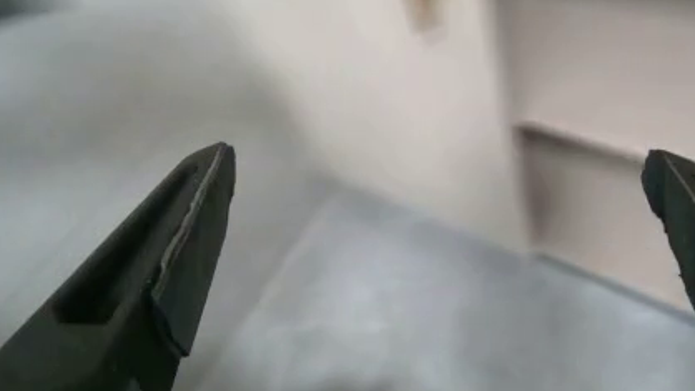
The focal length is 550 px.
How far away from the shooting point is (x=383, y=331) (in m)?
0.897

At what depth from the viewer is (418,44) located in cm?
48.3

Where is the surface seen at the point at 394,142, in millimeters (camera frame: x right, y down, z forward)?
(64, -70, 711)

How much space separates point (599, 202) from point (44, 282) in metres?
0.731

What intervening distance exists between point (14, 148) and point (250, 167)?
0.337 metres

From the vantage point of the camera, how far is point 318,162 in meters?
0.986

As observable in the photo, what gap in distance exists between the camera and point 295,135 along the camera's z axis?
3.089 ft

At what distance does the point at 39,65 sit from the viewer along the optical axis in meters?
0.631

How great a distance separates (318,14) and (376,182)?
1.268 feet

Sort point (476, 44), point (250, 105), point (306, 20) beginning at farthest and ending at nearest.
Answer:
point (250, 105) → point (306, 20) → point (476, 44)

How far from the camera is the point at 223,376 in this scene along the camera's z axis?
97.9cm

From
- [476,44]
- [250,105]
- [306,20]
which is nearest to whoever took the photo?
[476,44]

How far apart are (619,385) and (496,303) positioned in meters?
0.201

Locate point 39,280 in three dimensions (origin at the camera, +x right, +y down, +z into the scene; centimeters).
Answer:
(-37.8, 10.4, 71.7)

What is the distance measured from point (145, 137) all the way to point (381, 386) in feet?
1.660

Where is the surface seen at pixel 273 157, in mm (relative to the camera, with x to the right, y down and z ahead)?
(-122, -65, 933)

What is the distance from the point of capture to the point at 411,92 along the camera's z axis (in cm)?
56.7

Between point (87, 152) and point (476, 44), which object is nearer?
point (476, 44)

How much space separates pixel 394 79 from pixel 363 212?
47.3 cm

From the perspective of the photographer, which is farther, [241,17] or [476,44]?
[241,17]

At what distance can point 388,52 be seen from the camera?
0.529 m

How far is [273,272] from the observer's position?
103.1 centimetres

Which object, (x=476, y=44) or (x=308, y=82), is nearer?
(x=476, y=44)
